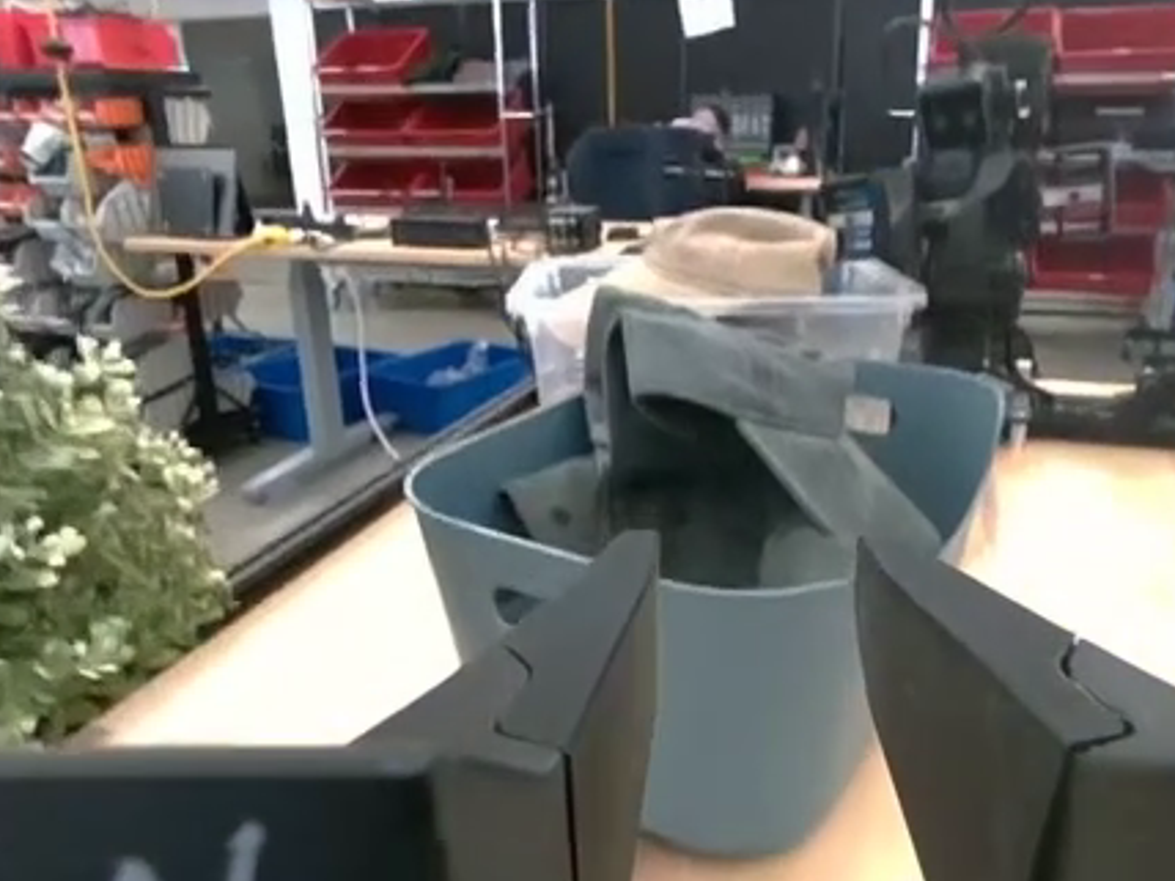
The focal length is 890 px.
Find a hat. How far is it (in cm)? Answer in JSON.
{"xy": [731, 253], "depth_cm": 53.7}
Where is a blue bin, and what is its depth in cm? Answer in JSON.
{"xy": [432, 404], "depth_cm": 310.5}
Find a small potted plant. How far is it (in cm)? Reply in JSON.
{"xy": [9, 583], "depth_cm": 20.8}
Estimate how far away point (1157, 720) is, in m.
0.06
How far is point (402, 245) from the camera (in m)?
2.30
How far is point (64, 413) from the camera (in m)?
0.24
